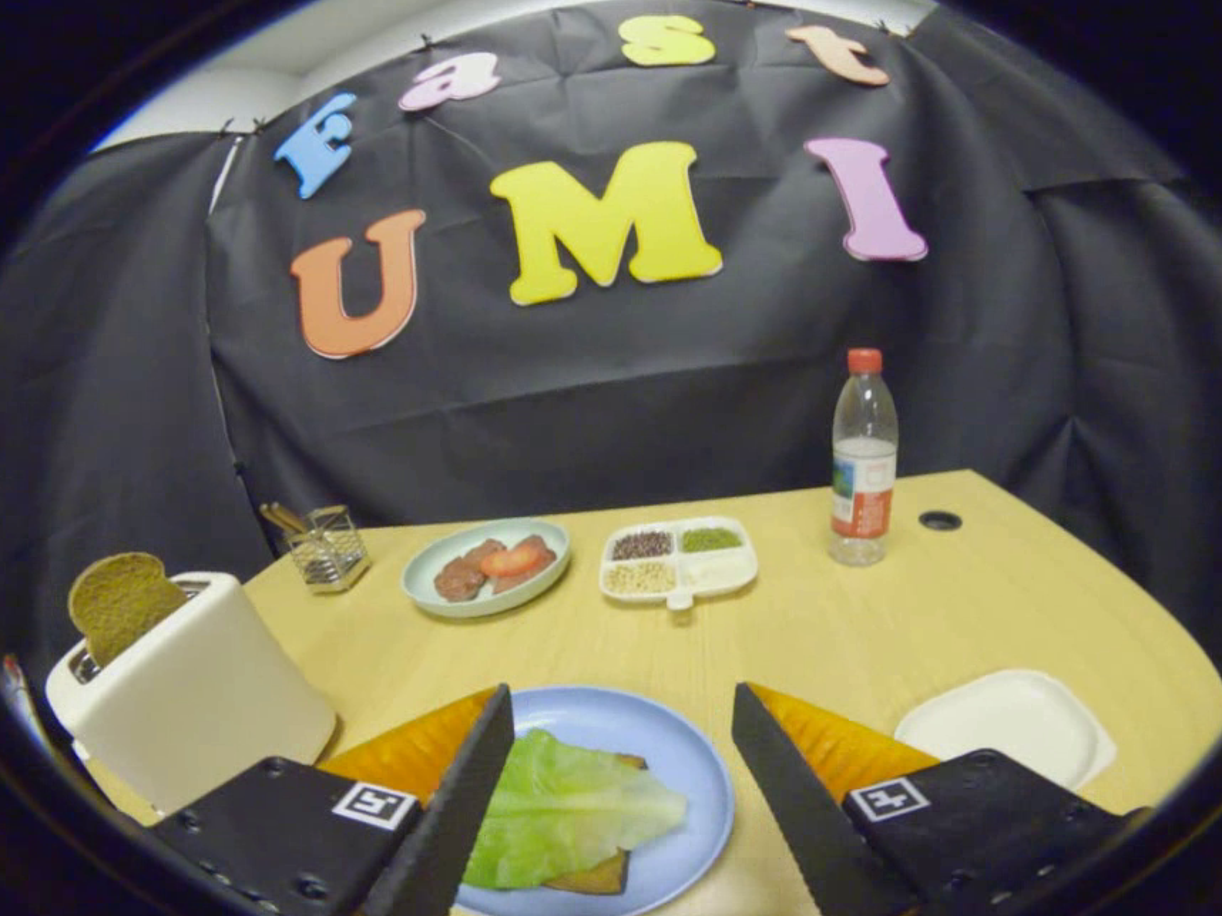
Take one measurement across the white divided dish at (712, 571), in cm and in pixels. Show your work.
Physical size ≈ 16.3 cm
Opposite edges: (599, 573), (756, 556)
Apparent size = √((756 - 599)² + (573 - 556)²) = 158 px
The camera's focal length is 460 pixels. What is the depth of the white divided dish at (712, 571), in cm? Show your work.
Distance = focal length · physical size / apparent size = 460 · 16.3 / 158 = 47.5 cm
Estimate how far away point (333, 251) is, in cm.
63.8
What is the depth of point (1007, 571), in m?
0.334
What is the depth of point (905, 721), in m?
0.208
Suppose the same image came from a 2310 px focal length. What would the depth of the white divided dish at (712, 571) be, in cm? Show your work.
Distance = focal length · physical size / apparent size = 2310 · 16.3 / 158 = 238.3 cm
